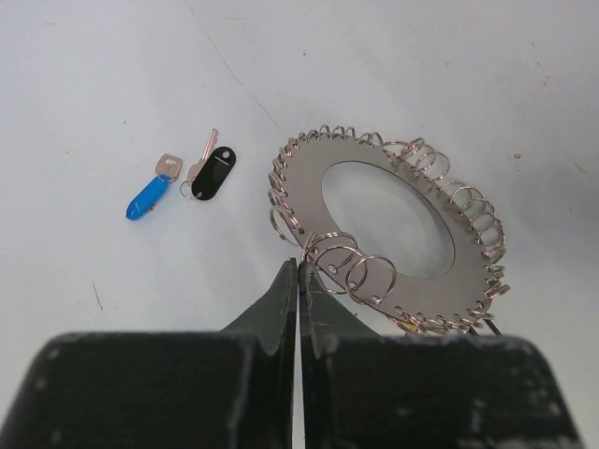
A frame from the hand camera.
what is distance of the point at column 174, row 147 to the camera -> roughly 0.315 m
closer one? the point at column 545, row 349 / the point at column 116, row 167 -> the point at column 545, row 349
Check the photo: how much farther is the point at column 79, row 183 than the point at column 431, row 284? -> roughly 0.111 m
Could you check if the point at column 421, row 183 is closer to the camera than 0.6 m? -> yep
